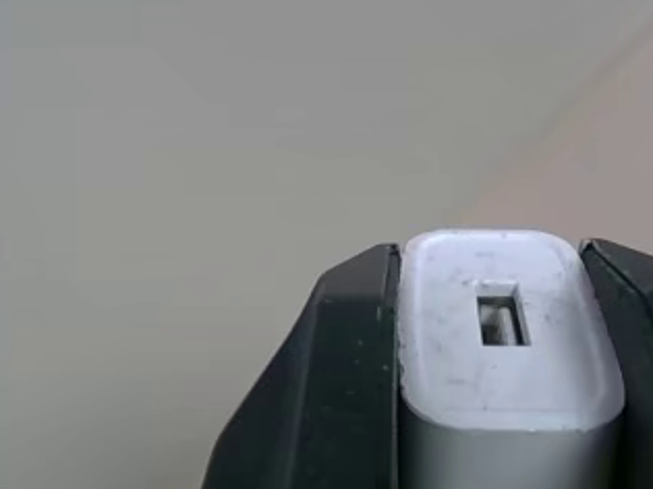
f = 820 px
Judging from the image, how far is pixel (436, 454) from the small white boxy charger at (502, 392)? 8 millimetres
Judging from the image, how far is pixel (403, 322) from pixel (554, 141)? 374 millimetres
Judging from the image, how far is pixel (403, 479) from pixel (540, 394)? 16 millimetres
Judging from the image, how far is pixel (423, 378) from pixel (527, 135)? 379 millimetres
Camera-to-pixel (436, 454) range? 74 millimetres
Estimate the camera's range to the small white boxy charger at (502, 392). 74 millimetres
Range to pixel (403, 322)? 82 millimetres
